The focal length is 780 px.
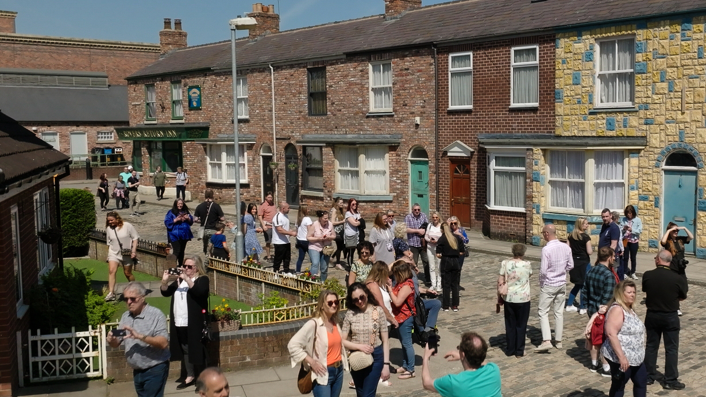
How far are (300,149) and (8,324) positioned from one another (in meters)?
22.3

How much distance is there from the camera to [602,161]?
68.3ft

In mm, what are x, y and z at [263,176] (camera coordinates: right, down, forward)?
(-3816, -942, 34042)

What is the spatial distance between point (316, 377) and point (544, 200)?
1578cm

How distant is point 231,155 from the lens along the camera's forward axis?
35657 millimetres

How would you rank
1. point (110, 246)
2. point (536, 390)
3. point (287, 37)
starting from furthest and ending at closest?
point (287, 37)
point (110, 246)
point (536, 390)

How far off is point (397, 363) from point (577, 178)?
11735 mm

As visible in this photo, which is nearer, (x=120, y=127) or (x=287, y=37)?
(x=287, y=37)

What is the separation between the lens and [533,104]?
74.3ft

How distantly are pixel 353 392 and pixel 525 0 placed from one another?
18136mm

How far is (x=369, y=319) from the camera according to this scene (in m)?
8.20

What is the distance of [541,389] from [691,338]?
3.73 meters

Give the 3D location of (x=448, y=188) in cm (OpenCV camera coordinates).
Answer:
(320, -33, 2565)

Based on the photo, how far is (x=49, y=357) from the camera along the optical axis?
424 inches

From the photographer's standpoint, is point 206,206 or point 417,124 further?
point 417,124

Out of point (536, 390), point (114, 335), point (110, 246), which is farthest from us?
point (110, 246)

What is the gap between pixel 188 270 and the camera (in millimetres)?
10376

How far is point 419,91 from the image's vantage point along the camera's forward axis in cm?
2639

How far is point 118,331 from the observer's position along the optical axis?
826 cm

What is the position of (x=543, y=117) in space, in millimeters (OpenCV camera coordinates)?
(5599, -2385, 22387)

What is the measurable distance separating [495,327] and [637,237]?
476 centimetres

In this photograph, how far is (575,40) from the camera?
21341mm

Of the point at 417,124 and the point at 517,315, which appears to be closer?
the point at 517,315
